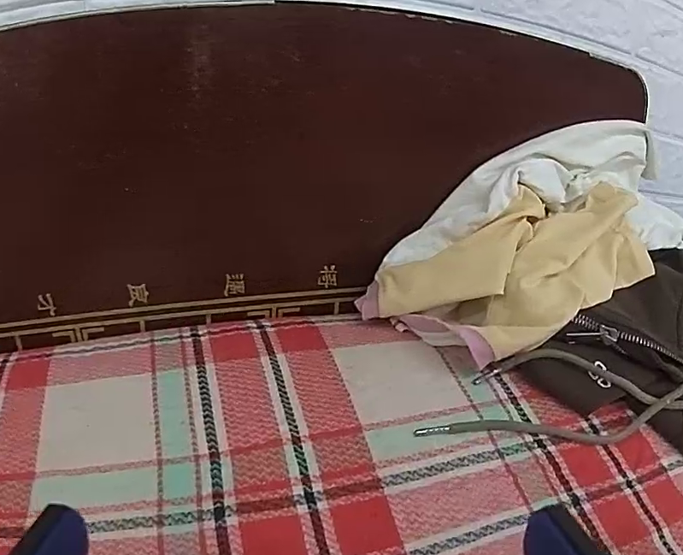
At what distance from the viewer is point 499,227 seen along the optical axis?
16.00 inches

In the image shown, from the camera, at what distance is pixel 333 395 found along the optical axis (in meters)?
0.333

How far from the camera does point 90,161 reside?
12.26 inches

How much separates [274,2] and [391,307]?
0.232m

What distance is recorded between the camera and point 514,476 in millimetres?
284

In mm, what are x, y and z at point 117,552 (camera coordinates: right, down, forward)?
(-113, 135, 223)

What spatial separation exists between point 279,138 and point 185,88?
74mm

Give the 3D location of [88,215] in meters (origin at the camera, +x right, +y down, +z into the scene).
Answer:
(-0.168, -0.047, 0.326)

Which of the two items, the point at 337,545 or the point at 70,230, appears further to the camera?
the point at 70,230

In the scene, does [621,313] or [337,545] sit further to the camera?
[621,313]

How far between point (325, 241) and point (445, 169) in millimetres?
111

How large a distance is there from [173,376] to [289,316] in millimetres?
111

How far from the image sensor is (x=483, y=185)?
415 millimetres

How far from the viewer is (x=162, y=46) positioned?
300 millimetres

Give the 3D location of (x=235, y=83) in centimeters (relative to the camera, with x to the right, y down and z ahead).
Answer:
(-6.7, -12.9, 32.6)

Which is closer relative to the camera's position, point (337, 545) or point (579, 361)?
point (337, 545)

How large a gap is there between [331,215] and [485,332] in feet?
0.458

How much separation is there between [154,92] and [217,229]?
107 mm

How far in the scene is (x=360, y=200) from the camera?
0.394 m

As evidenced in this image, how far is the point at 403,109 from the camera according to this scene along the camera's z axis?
0.375 meters

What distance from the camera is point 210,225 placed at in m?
0.362
